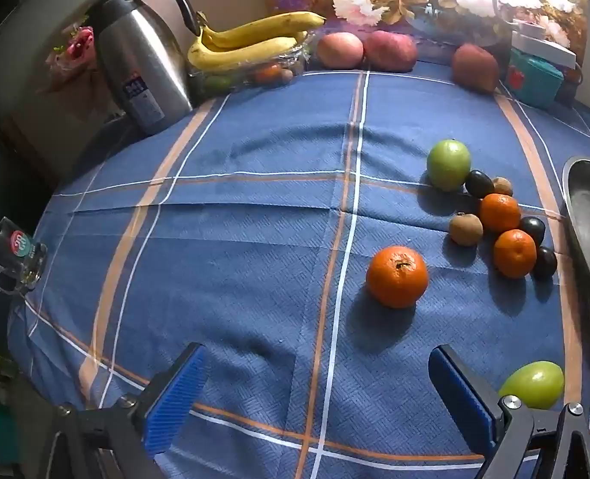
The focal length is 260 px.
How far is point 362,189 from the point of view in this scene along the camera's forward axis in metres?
0.219

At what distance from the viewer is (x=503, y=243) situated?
148 mm

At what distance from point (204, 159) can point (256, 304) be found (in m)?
0.190

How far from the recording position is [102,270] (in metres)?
0.245

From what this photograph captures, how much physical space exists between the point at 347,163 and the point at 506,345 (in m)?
0.206

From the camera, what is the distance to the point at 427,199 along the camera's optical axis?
7.96 inches

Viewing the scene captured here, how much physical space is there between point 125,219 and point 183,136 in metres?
0.143

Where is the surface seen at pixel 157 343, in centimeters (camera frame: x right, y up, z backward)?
(-11.7, -8.3, -18.8)

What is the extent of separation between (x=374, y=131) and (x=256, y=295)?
19.9 cm

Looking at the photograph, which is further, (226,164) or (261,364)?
(226,164)

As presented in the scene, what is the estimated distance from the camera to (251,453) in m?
0.130

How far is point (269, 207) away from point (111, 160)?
1.173 ft

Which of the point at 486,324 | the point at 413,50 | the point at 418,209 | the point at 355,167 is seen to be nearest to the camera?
the point at 486,324

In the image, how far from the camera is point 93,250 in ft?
0.874

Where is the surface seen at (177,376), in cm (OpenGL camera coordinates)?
(-4.4, -4.8, -8.0)

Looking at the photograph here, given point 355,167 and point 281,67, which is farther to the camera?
point 281,67

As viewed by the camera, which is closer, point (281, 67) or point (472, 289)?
point (472, 289)

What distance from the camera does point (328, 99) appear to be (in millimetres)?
302

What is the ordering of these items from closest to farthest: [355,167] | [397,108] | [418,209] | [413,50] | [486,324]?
[486,324] → [418,209] → [355,167] → [397,108] → [413,50]

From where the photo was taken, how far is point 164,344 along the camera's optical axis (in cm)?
18.6

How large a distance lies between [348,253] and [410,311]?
2.44 inches

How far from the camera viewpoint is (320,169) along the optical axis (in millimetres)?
240

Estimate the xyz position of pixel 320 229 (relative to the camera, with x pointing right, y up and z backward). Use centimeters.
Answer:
(2.0, 0.8, -20.7)
